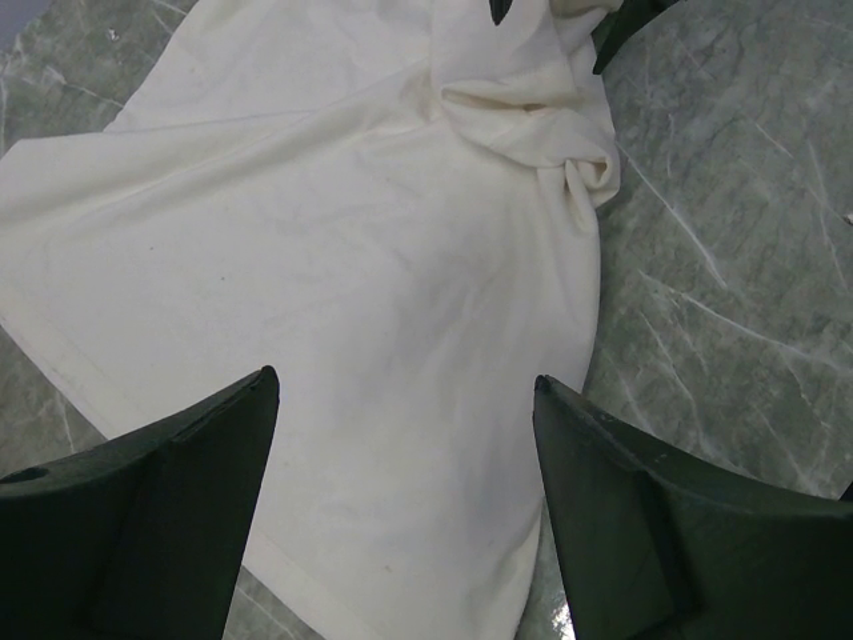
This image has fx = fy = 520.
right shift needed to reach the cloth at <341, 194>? No
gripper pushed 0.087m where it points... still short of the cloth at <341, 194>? Yes
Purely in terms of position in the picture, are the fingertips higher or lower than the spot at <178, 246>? Lower
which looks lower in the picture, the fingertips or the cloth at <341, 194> The fingertips
